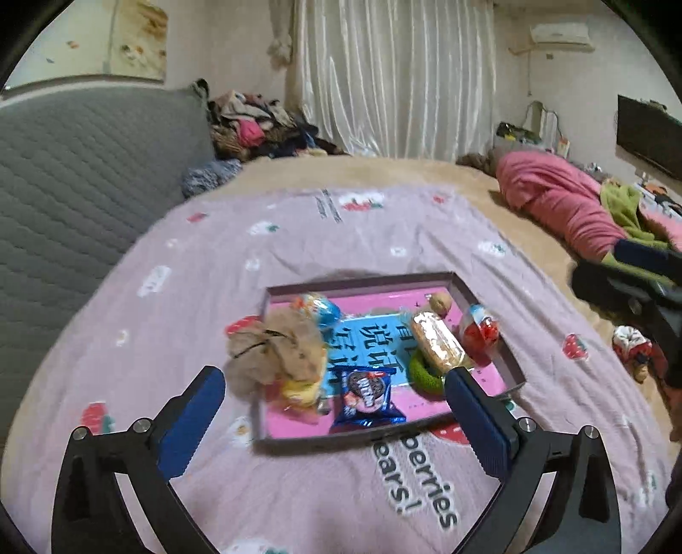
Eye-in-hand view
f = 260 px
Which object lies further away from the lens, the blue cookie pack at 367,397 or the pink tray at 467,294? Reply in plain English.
Looks like the pink tray.
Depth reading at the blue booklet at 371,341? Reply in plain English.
Somewhere near 13.2 in.
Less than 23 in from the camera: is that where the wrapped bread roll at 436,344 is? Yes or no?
yes
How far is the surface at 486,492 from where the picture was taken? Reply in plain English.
The depth is 6.5 in.
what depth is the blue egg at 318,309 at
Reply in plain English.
12.5 in.
